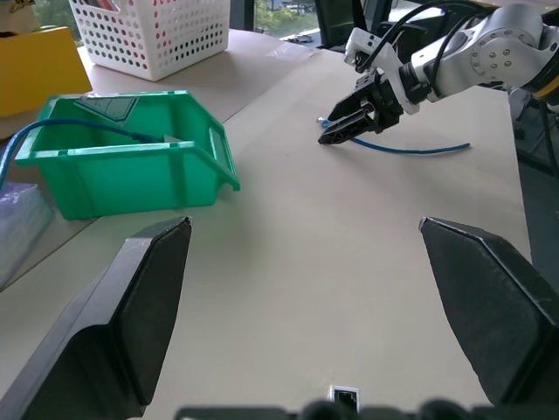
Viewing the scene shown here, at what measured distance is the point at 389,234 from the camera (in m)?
0.337

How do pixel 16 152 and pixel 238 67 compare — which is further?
pixel 238 67

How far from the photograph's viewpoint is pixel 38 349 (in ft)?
0.186

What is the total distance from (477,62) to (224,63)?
0.441 meters

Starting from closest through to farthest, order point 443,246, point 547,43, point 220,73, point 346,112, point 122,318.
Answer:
point 122,318
point 443,246
point 547,43
point 346,112
point 220,73

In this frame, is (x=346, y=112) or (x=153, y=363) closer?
(x=153, y=363)

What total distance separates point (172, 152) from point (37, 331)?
0.162m

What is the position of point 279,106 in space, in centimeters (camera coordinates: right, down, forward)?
(0.1, -15.9, 52.2)

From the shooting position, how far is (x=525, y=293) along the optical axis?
0.065m

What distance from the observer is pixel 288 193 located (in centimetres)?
37.4

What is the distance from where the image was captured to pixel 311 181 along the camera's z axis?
0.392m

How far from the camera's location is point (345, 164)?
0.419m

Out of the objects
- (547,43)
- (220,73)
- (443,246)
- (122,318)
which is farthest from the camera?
(220,73)

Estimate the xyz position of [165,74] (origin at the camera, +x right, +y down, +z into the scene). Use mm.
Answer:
(-186, -223, 558)

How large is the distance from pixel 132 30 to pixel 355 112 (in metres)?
0.338

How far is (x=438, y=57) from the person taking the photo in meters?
0.342

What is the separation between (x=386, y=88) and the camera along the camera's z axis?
0.387m

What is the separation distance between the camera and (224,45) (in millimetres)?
654

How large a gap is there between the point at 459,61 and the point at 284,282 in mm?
275

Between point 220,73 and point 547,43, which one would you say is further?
point 220,73

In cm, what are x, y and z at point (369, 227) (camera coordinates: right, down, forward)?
(8.9, 1.6, 34.3)

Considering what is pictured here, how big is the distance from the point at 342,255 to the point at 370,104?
19.2cm

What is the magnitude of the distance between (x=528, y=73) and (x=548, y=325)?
34.9 cm
